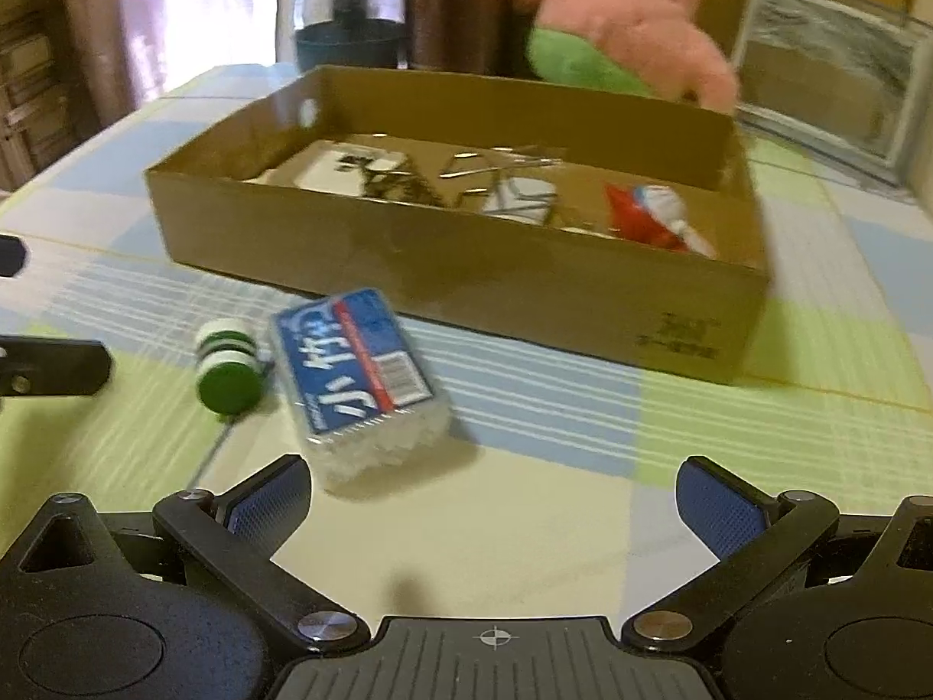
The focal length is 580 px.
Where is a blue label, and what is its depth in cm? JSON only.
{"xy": [355, 372], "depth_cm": 21.6}
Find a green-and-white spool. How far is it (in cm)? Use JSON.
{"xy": [229, 365], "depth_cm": 22.4}
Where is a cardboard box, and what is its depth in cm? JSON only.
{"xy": [466, 283], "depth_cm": 26.2}
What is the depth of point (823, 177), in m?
0.460
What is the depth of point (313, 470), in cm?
21.6
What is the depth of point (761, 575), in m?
0.065
